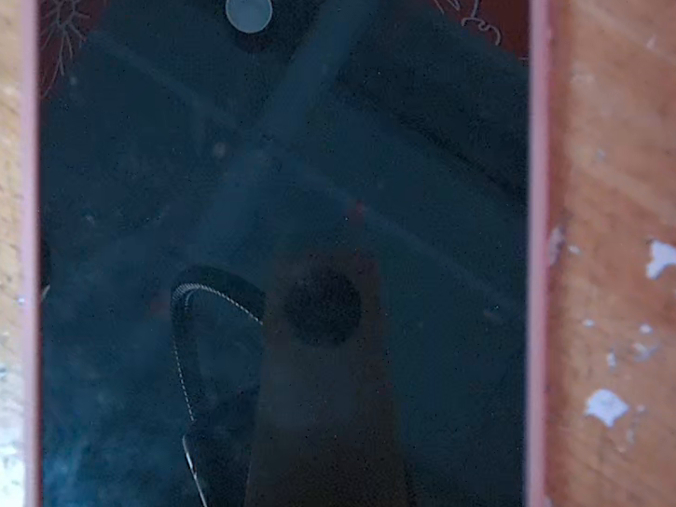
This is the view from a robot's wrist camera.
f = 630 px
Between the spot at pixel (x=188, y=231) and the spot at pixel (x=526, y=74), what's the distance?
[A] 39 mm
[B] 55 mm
[B]
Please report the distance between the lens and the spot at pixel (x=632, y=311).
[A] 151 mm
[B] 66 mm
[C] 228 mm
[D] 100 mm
[D]
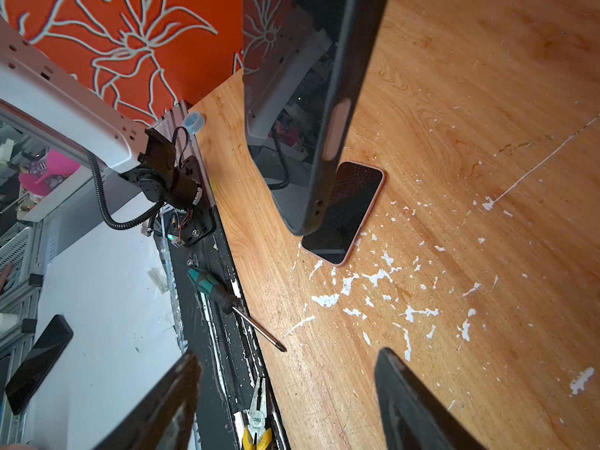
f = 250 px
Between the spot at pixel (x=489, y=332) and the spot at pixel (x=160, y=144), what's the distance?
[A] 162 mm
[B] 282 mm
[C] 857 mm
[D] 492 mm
[D]
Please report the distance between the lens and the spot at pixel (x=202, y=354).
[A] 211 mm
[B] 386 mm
[B]
